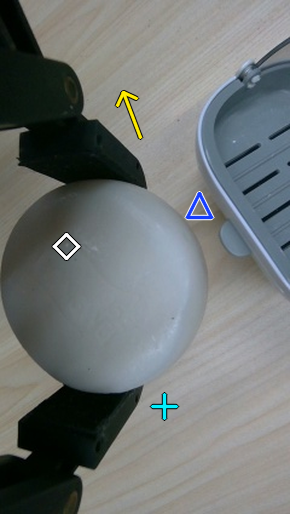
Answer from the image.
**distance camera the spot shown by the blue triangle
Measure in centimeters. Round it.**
17 centimetres

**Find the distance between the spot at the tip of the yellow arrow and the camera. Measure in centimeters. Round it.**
18 centimetres

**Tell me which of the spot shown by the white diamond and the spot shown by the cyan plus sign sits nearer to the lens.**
the spot shown by the white diamond

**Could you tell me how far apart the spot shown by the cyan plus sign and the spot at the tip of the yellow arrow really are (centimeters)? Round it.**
22 centimetres

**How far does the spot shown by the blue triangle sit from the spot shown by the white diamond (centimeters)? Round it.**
12 centimetres

